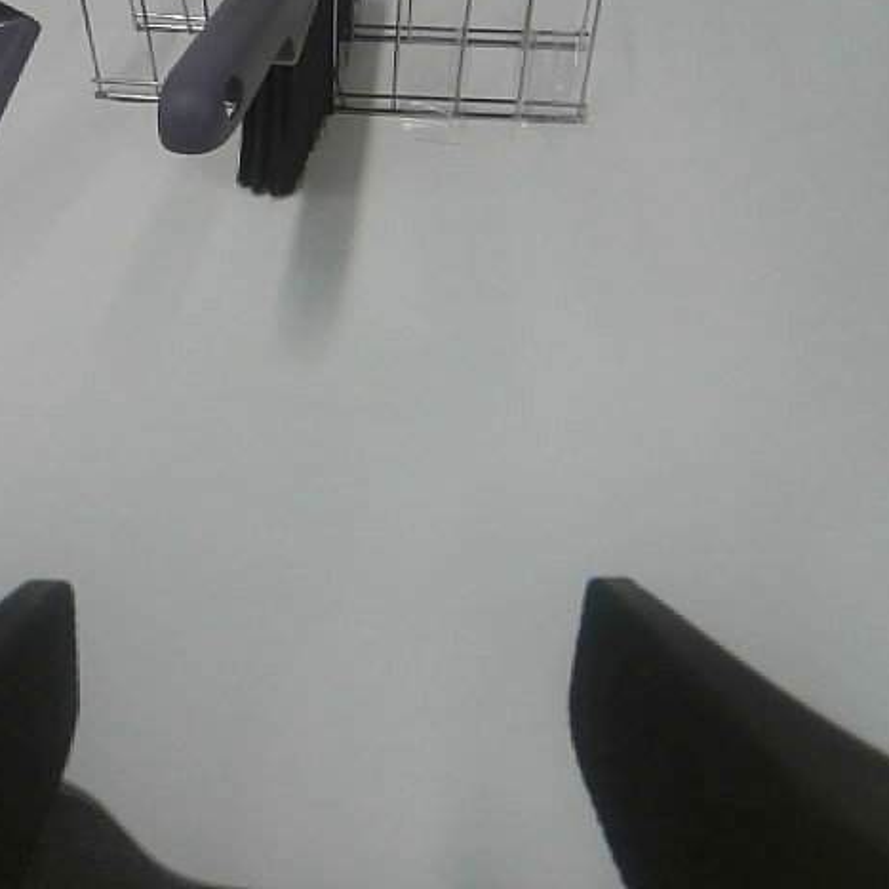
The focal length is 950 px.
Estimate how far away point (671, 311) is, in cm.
46.4
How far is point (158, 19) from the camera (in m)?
0.647
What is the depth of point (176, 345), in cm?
45.8
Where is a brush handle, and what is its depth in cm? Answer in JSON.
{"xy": [254, 31], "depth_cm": 39.4}
